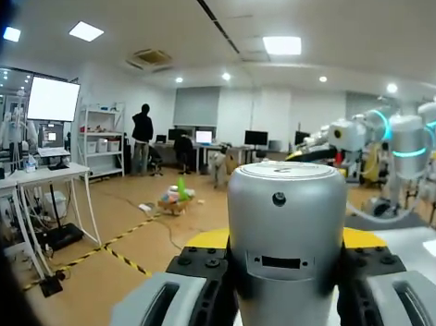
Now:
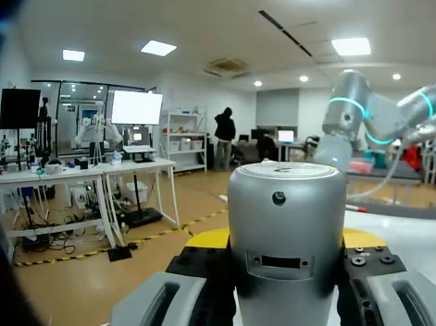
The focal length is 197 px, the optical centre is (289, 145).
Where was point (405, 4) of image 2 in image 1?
[351, 7]
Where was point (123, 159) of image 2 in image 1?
[37, 165]
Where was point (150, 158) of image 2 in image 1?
[64, 163]
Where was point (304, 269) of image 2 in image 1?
moved
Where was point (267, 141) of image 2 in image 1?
[184, 142]
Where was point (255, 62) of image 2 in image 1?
[179, 55]
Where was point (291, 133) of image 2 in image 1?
[209, 134]
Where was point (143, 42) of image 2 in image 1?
[73, 24]
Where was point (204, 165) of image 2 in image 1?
[121, 169]
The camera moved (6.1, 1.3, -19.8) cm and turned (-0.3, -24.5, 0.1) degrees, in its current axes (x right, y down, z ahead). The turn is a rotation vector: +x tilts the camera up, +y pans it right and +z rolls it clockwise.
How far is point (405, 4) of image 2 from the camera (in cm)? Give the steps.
Match in image 1: (351, 7)
Lens distortion: too large to triangulate
Estimated depth ≈ 154.9 cm
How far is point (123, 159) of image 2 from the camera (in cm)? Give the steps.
Match in image 1: (37, 165)
Lens distortion: too large to triangulate
Estimated depth ≈ 153.3 cm
